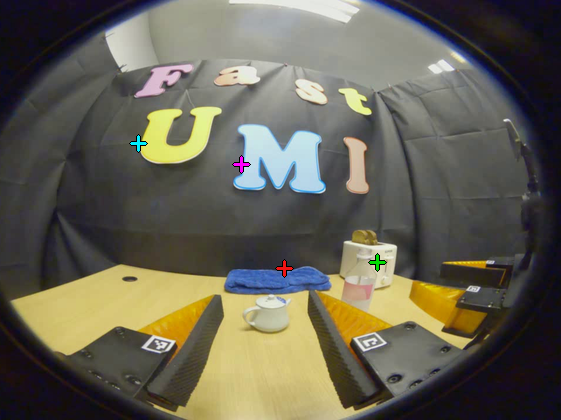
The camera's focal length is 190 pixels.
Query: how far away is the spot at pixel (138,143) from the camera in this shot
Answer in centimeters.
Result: Approximately 58.8 cm
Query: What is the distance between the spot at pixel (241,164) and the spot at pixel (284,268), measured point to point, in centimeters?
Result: Approximately 51.4 cm
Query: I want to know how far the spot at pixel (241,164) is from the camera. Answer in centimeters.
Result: Approximately 70.8 cm
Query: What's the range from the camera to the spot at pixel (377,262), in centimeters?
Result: Approximately 53.0 cm
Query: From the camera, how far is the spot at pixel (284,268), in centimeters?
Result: Approximately 73.8 cm
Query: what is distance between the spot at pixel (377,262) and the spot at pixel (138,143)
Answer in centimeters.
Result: Approximately 106.8 cm
